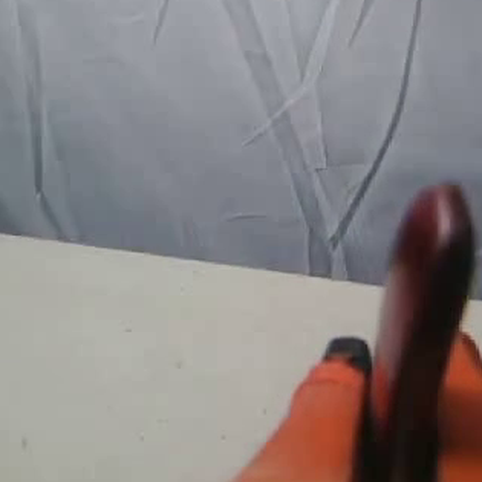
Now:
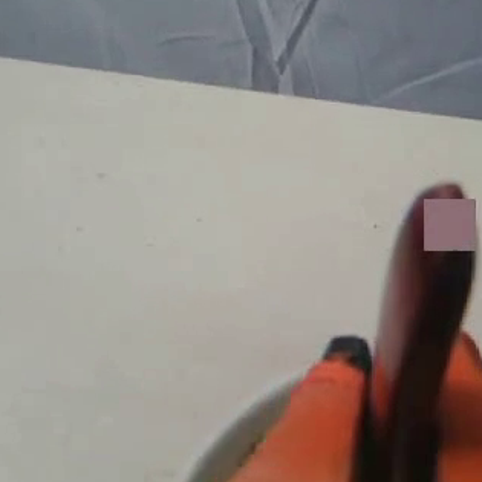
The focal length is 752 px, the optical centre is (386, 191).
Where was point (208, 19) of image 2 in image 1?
[270, 201]
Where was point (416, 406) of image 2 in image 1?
on the gripper
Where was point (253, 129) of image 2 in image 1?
[305, 316]
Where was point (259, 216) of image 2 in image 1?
hidden
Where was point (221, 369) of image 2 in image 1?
out of view
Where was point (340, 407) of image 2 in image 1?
on the gripper
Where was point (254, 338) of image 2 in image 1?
out of view
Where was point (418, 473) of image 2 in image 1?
on the gripper
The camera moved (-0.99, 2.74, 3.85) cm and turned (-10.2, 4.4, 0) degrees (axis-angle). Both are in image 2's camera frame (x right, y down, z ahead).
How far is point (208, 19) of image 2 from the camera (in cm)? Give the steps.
Same point in image 1: (270, 201)
Lens distortion: small
Without the rotation = (270, 201) rotated by (10.2, -4.4, 0) degrees = (208, 65)
Parallax in y = 65 − 19 = 46 px
Pixels from centre = 65 − 191 = -126 px
Depth = (focal length × move down − pixels from centre × move ahead) ÷ parallax = (752 × 2.74 − (-126) × 3.85) ÷ 46 = (2060.48 − (-485.1)) ÷ 46 = 2545.58 ÷ 46 = 55.3 cm
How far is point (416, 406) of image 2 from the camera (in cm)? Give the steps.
Same point in image 1: it moves with the camera, so can't triangulate
Depth by eye ≈ 8.3 cm
